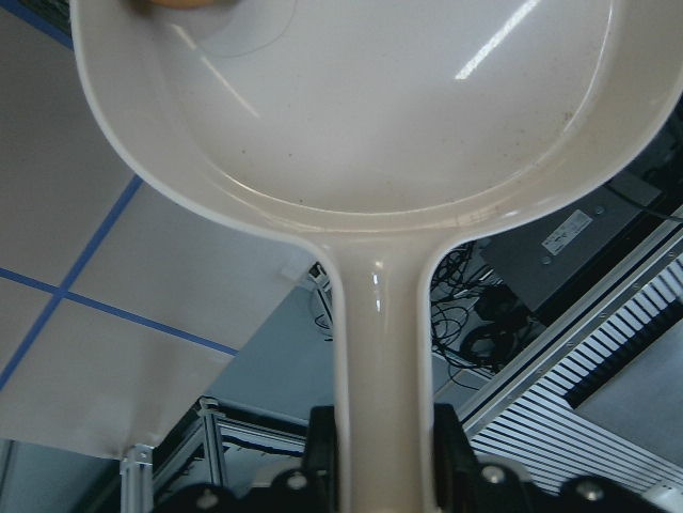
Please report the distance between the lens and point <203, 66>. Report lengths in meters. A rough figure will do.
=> 0.20
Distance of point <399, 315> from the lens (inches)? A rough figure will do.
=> 6
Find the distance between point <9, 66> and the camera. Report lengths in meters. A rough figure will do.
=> 0.41
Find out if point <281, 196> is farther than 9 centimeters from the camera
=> Yes
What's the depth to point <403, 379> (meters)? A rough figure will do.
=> 0.14
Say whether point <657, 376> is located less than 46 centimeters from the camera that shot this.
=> No
